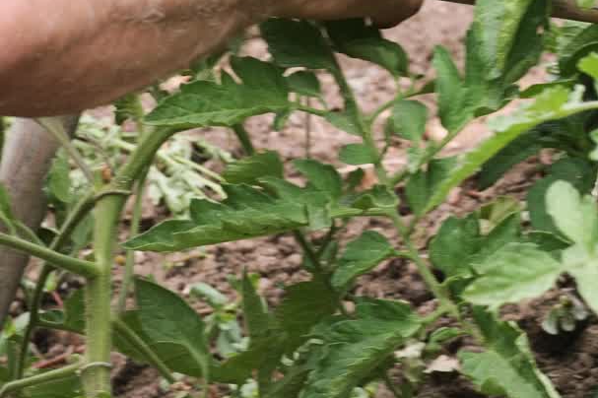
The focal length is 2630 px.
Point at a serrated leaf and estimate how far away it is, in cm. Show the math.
Pixel: (232, 219)
Edges: (126, 243), (306, 200)
Size in the image = √((306 − 126)² + (243 − 200)²) = 185 px
Actual size ≈ 8.4 cm
Depth = focal length × actual size ÷ size in the image = 2630 × 8.4 ÷ 185 = 119.4 cm
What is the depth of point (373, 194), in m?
1.189
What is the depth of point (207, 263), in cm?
155.3
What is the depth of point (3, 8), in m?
1.090
